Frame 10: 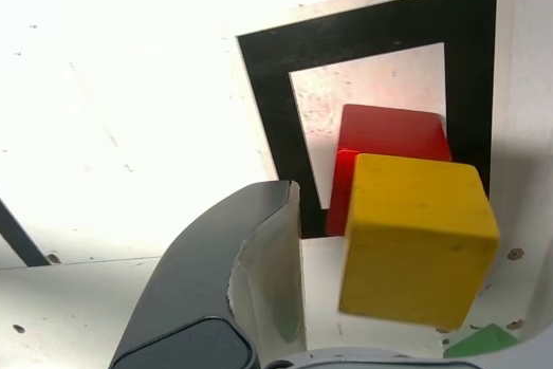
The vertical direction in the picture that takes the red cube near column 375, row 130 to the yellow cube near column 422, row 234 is down.
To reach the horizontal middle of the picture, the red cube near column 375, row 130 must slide left.
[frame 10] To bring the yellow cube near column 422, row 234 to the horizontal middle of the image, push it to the left.
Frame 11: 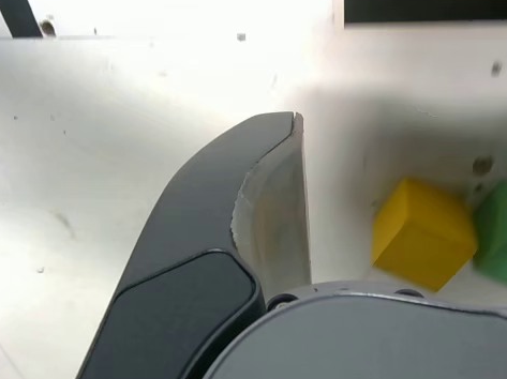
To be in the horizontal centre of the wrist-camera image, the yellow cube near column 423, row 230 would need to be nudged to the left.
